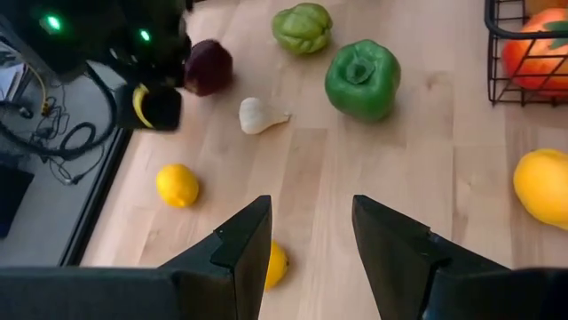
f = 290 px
Prompt: Which way does the garlic bulb have to go in the picture to reach the lemon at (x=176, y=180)? Up or down?
Response: down

Prompt: Image-frame direction for moving the garlic bulb into line with the gripper: left or right?
Response: right

Prompt: Spatially speaking, is the gripper on the right-hand side of the lemon? (Y/N)
Response: Y

